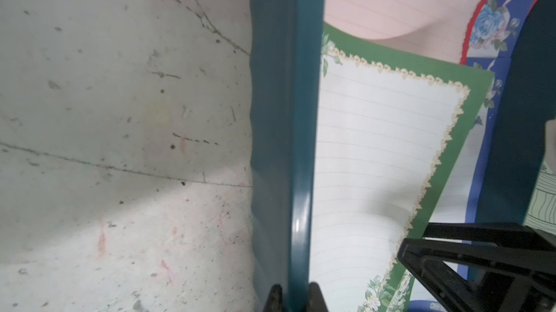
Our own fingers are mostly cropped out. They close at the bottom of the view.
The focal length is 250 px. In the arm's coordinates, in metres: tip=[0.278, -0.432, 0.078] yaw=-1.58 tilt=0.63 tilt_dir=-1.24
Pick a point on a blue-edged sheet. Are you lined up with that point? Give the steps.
Blue-edged sheet: at (476, 173)
Where the gripper would land, going straight down: (236, 227)
Offset right in the picture ≈ 0.214 m
Offset up in the picture ≈ 0.000 m
Picture right, in the arm's axes = (cos(yaw), sin(yaw)) = (cos(-1.58), sin(-1.58)) = (-0.009, -1.000)
Picture up, in the arm's axes = (-sin(yaw), cos(yaw)) = (1.000, -0.009)
Move = offset right × picture right + offset up × picture up = 0.214 × (-0.009, -1.000) + 0.000 × (1.000, -0.009) = (-0.002, -0.214) m
Goal = tip + move = (0.278, -0.432) + (-0.002, -0.214) = (0.276, -0.646) m
Length of the move = √((-0.002)² + (-0.214)²) = 0.214 m
Lined up (within 0.02 m)? 0.214 ≥ 0.02, so no
